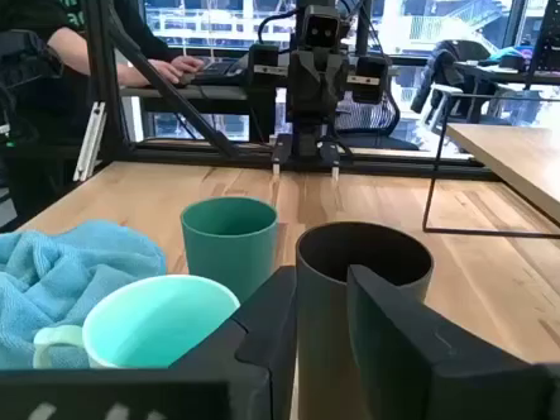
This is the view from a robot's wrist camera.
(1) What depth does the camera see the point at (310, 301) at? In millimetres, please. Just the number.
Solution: 218
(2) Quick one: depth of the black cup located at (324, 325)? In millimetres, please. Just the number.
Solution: 218
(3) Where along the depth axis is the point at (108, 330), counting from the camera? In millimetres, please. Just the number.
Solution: 248
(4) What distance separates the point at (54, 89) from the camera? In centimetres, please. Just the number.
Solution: 82.1
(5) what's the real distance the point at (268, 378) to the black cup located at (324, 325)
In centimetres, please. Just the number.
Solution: 16.8
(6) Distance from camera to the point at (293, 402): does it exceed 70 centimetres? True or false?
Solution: false
